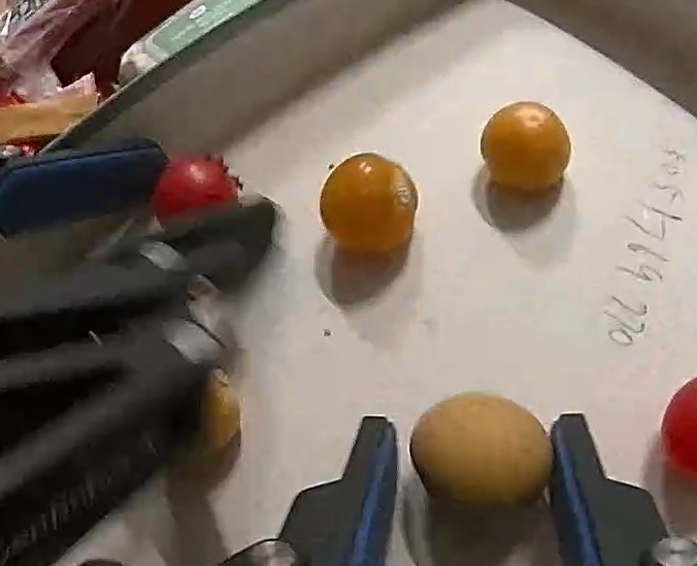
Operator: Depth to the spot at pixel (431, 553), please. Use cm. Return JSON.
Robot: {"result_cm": 12}
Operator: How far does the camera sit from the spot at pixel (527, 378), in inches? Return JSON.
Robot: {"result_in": 5}
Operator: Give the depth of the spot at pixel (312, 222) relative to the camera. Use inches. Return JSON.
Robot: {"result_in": 6}
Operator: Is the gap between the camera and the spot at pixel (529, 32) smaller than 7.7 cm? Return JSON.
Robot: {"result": false}
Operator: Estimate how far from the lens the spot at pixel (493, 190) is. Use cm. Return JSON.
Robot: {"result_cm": 16}
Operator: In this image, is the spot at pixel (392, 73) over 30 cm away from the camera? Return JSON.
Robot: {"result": false}
